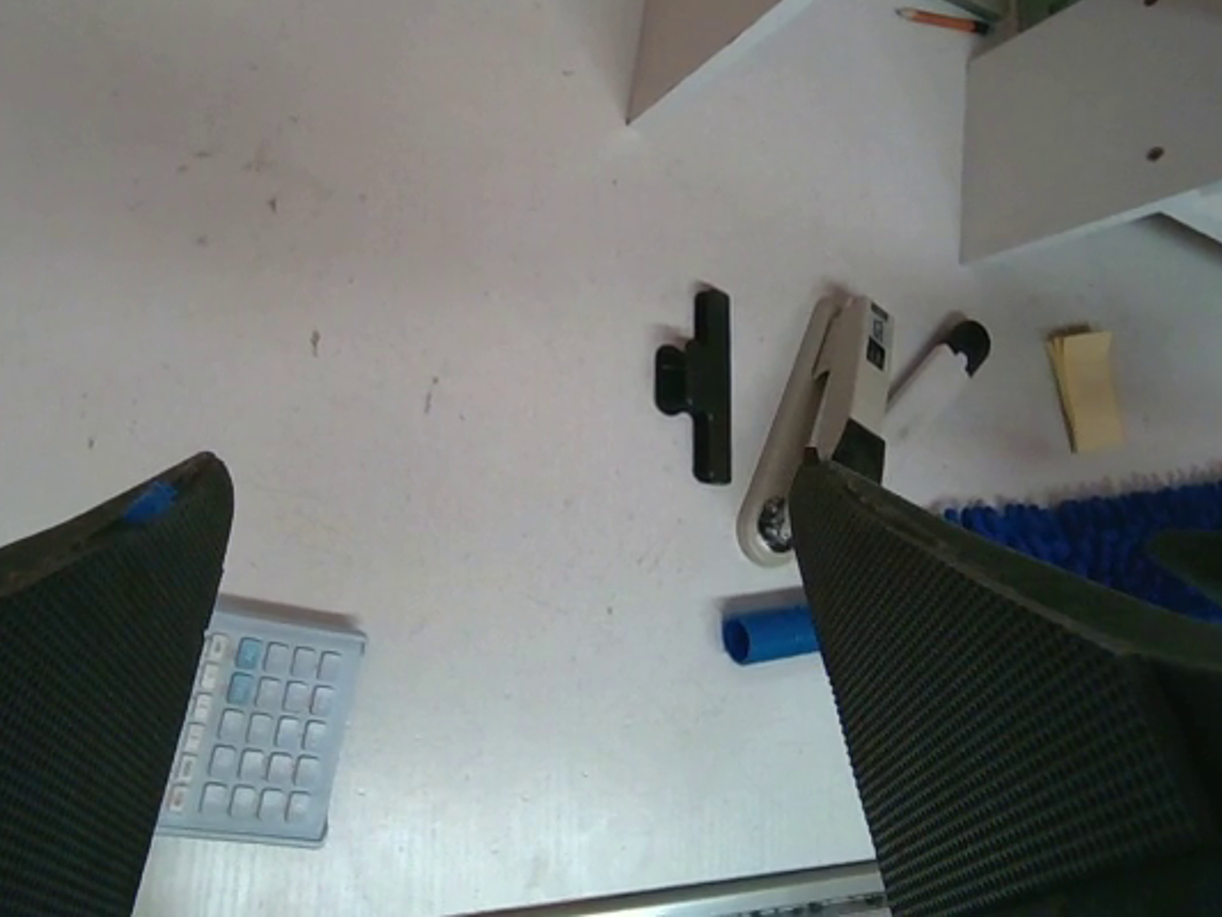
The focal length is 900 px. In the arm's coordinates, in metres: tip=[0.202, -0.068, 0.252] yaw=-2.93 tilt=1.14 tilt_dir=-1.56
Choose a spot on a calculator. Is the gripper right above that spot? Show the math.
Calculator: at (255, 757)
Spot straight below the gripper: (266, 529)
Gap right in the picture ≈ -0.001 m
Gap up in the picture ≈ -0.086 m
Picture right, in the arm's axes = (cos(yaw), sin(yaw)) = (cos(-2.93), sin(-2.93)) = (-0.978, -0.210)
Picture up, in the arm's axes = (-sin(yaw), cos(yaw)) = (0.210, -0.978)
Move = gap right * picture right + gap up * picture up = -0.001 * (-0.978, -0.210) + (-0.086) * (0.210, -0.978) = (-0.017, 0.084) m
Target = tip + move = (0.202, -0.068) + (-0.017, 0.084) = (0.185, 0.016) m
Distance to move = sqrt((-0.017)^2 + 0.084^2) = 0.086 m
Lined up (within 0.02 m)? 0.086 >= 0.02, so no
